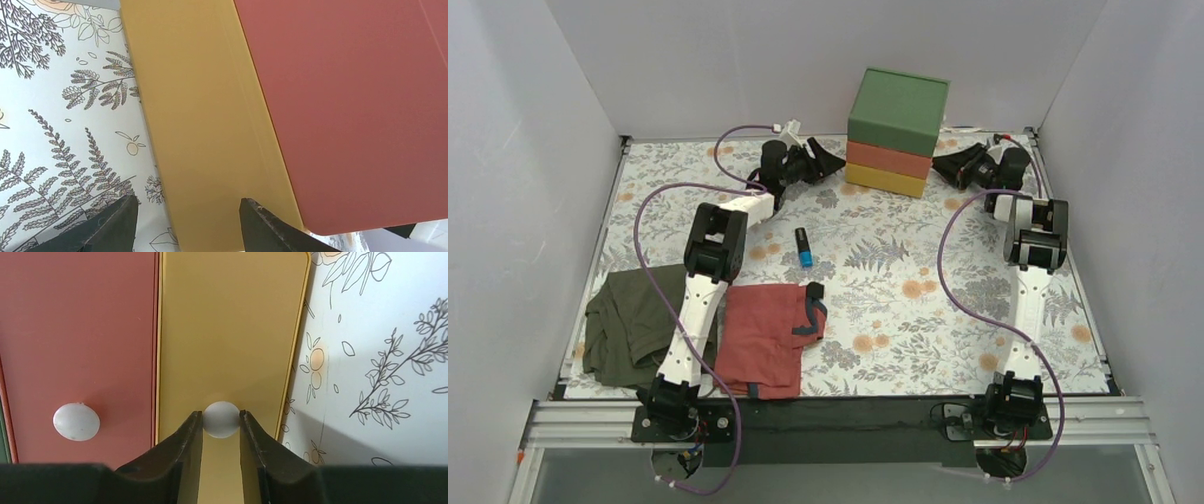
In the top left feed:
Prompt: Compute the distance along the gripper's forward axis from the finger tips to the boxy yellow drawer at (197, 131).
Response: 1.5in forward.

